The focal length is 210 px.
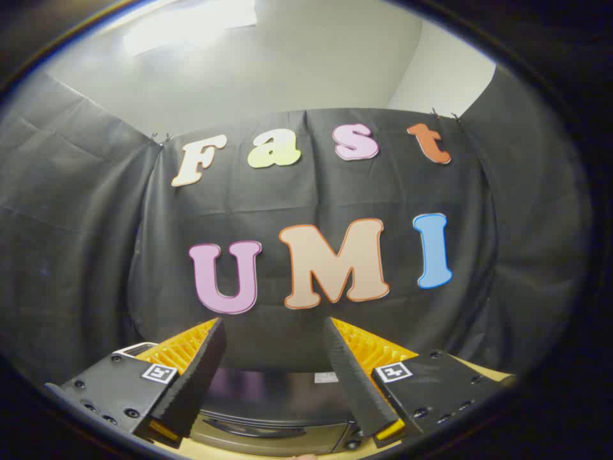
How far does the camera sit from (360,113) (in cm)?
95.7

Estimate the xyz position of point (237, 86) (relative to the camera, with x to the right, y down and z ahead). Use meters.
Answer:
(-0.598, -1.606, 1.474)

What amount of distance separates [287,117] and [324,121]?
7.66 inches

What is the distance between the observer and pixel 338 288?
702 millimetres

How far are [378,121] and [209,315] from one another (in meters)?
1.325

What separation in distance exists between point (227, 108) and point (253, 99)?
0.286 meters

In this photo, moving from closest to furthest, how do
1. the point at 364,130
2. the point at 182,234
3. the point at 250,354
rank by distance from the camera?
the point at 250,354, the point at 182,234, the point at 364,130

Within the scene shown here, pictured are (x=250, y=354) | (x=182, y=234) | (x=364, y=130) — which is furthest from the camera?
(x=364, y=130)

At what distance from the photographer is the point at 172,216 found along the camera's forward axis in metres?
0.791

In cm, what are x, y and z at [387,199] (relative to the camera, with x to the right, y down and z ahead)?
(33.5, -14.3, 80.5)

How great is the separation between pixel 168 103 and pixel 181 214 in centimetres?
178.8

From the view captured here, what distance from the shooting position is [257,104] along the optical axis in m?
1.704

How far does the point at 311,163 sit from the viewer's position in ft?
2.806

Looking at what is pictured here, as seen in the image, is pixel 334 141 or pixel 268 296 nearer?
pixel 268 296

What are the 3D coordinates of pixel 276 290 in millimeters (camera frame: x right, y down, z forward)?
(-103, 244, 704)

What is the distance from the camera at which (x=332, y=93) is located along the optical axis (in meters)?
1.696

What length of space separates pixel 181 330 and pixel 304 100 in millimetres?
2323

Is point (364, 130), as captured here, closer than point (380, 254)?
No

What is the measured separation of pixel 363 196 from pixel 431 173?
16.20 inches

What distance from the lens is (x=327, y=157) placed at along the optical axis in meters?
0.864

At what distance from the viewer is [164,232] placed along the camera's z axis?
0.765 m

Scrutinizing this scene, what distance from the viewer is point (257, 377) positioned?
0.467 meters
